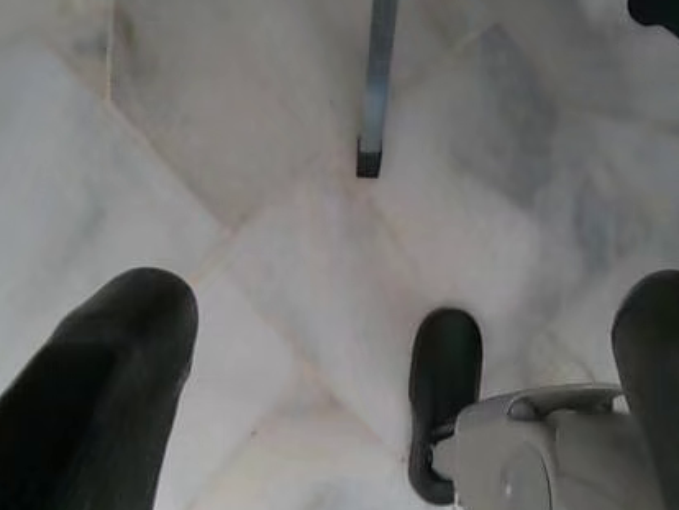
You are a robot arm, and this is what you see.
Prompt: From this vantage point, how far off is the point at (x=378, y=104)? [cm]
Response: 59.6 centimetres

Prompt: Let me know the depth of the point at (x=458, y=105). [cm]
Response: 63.8 centimetres

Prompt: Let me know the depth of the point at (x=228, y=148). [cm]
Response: 62.8 centimetres

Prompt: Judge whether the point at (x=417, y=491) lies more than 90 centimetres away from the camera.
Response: no

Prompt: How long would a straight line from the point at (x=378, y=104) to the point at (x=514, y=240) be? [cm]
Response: 18.9 centimetres

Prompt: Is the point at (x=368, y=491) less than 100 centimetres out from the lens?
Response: yes

